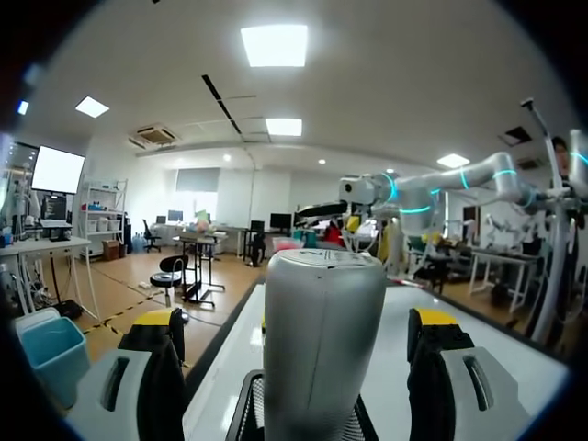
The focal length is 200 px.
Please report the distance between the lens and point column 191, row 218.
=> 185.6 inches
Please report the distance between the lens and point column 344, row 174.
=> 203.6 inches
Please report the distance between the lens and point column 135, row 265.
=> 104.2 inches
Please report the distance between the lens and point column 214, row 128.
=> 119.1 inches
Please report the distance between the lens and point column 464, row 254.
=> 133.4 inches
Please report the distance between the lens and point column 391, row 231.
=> 89.1 inches
